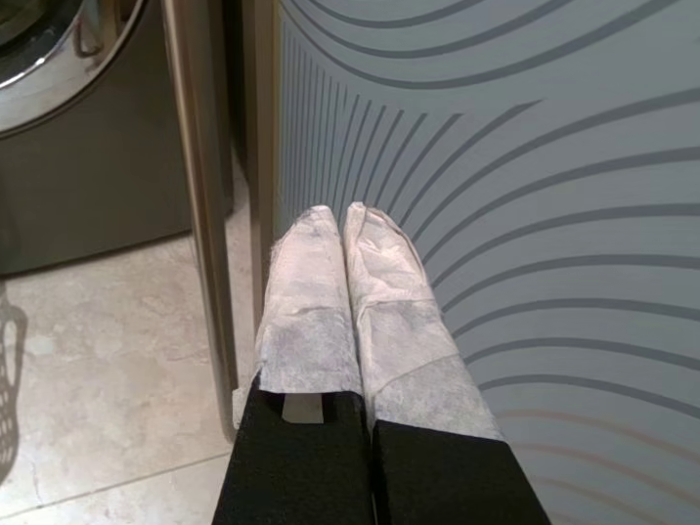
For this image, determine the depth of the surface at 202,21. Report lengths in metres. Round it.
around 0.33 metres

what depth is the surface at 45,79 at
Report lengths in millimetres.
around 697 millimetres

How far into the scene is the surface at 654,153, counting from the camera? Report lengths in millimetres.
around 158 millimetres

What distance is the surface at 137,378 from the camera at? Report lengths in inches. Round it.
around 34 inches

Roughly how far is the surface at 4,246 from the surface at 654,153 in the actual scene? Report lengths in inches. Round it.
around 36 inches

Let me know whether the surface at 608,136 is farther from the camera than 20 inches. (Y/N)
N

